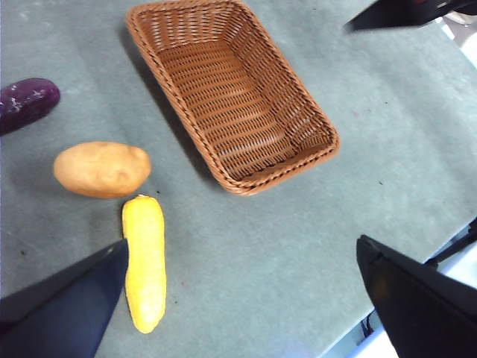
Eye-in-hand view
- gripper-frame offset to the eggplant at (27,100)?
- 23.7 cm left, 2.3 cm up, 26.4 cm forward.
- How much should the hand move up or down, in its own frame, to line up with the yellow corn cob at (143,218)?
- 8.7 cm down.
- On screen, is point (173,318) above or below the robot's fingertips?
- Below.
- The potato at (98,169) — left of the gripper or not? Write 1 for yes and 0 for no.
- 1
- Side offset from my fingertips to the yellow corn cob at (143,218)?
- 10.3 cm left.
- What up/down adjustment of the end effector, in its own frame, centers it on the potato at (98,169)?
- 3.8 cm down.
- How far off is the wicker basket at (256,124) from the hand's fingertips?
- 38.4 cm.
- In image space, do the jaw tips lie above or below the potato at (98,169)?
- Below.
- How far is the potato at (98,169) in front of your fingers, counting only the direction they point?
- 20.7 cm.
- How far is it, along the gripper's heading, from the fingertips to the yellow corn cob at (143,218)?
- 19.8 cm.
